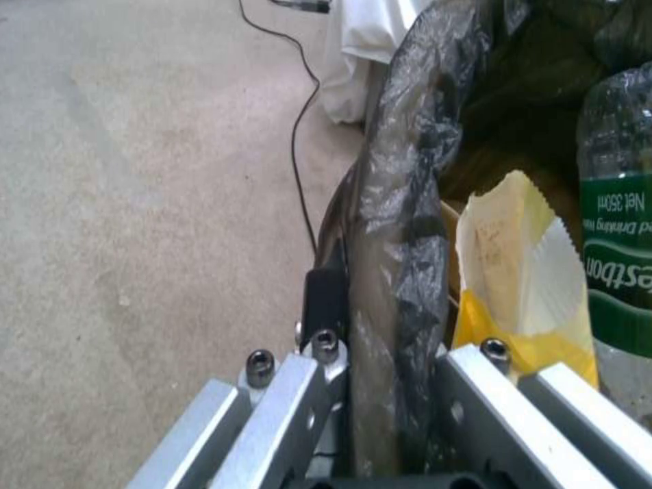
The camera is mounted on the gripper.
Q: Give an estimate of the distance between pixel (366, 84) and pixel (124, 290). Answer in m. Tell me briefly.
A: Just about 0.600 m.
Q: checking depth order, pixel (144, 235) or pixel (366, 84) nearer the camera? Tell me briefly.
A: That would be pixel (144, 235).
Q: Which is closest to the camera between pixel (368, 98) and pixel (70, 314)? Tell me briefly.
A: It's pixel (70, 314).
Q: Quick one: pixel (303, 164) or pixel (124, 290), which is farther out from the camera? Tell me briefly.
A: Pixel (303, 164) is deeper.
